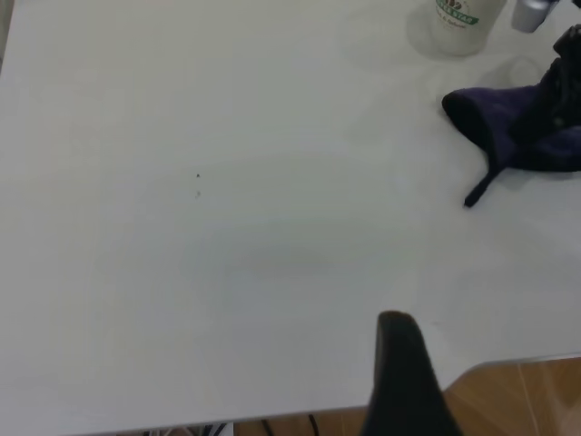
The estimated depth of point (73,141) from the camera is 56.6 centimetres.
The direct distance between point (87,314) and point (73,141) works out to 18.6 centimetres.
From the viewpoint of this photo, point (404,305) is 48.1 centimetres away.
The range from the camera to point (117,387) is 46.0 centimetres.
